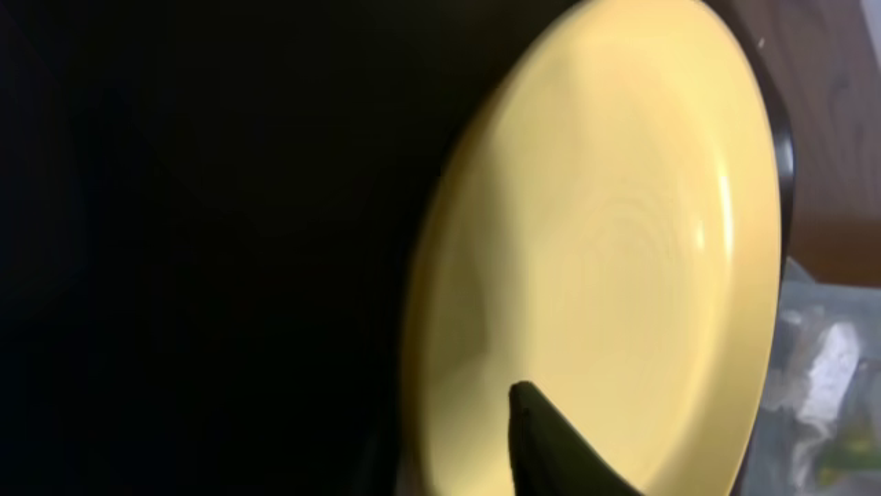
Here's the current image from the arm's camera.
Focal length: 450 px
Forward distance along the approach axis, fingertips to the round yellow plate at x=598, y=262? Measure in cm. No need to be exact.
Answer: 6
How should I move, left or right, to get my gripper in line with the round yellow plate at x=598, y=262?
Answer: right
